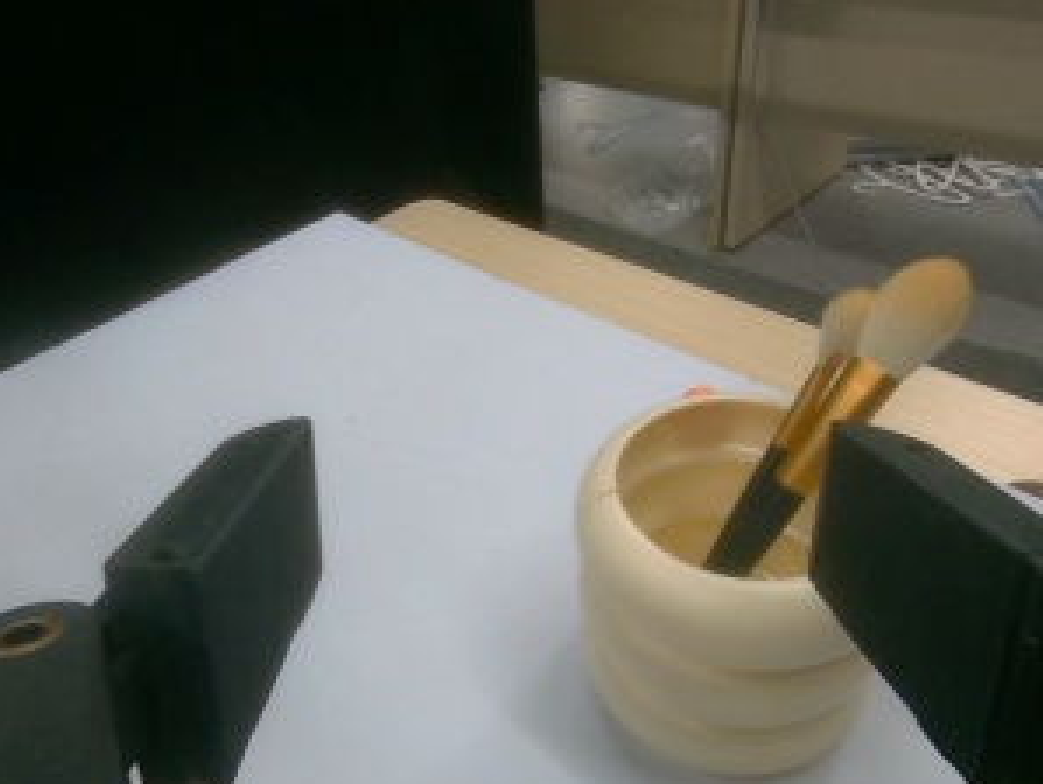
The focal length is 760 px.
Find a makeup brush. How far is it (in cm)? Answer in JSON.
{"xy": [922, 302], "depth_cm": 22.2}
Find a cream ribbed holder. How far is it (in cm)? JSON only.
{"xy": [729, 670], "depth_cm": 22.3}
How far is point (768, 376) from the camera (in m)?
0.470
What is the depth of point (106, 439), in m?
0.443
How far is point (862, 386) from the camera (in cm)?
23.5
